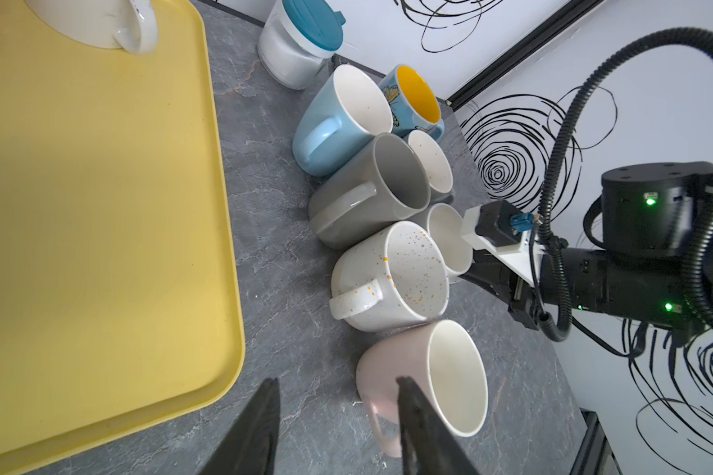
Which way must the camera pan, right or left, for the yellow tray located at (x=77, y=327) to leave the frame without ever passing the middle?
right

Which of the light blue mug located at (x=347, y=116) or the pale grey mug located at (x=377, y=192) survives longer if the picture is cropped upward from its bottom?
the light blue mug

